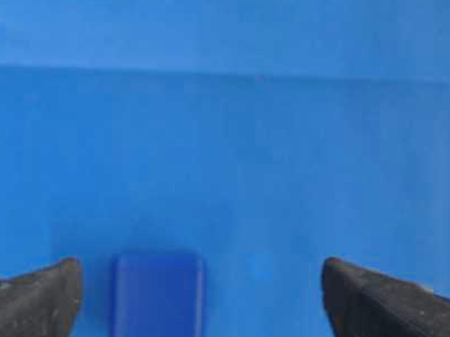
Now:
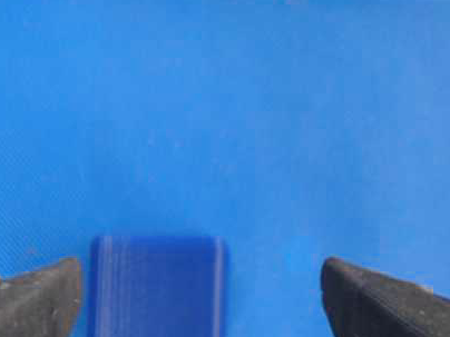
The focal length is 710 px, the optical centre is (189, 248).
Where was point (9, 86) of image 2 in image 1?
[49, 140]
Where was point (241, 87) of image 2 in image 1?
[220, 142]
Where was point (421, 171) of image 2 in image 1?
[352, 206]
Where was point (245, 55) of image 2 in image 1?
[224, 118]
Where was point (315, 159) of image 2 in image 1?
[274, 196]
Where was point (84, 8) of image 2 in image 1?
[104, 82]
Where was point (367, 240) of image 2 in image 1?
[311, 256]
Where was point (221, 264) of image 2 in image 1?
[202, 277]
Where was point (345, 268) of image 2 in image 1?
on the gripper
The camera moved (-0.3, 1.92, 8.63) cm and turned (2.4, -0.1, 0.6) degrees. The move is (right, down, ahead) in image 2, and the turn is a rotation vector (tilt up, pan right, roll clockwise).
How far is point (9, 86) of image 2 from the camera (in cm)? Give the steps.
In image 1: (49, 140)
Lens distortion: small
With the camera's turn undone = (49, 140) rotated by (-2.4, 0.1, -0.6) degrees = (50, 172)
Shift in y = 172 − 86 = 86 px
Pixels from centre = 172 − 248 = -76 px
Depth = (focal length × move down − pixels from centre × move ahead) / shift = (710 × 1.92 − (-76) × 8.63) / 86 = (1363.2 − (-655.88)) / 86 = 2019.08 / 86 = 23.5 cm
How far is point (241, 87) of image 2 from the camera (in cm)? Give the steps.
In image 1: (220, 142)
Lens distortion: small
With the camera's turn undone = (220, 142) rotated by (-2.4, 0.1, -0.6) degrees = (220, 172)
Shift in y = 172 − 87 = 85 px
Pixels from centre = 172 − 248 = -76 px
Depth = (focal length × move down − pixels from centre × move ahead) / shift = (710 × 1.92 − (-76) × 8.63) / 85 = (1363.2 − (-655.88)) / 85 = 2019.08 / 85 = 23.8 cm
